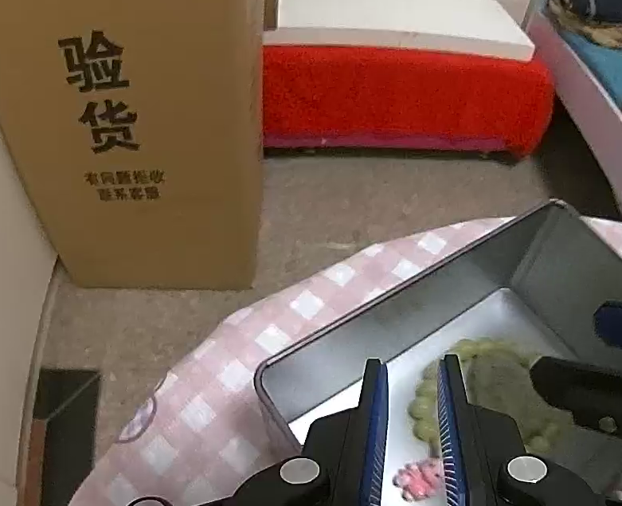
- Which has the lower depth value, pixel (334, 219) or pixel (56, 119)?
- pixel (56, 119)
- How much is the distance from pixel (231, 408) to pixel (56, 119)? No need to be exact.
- ~705 mm
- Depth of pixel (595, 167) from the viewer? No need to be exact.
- ~1373 mm
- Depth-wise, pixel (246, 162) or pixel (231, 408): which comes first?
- pixel (231, 408)
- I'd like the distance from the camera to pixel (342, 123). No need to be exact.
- ~1195 mm
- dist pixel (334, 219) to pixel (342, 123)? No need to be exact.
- ~241 mm
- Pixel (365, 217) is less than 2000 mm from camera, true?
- yes
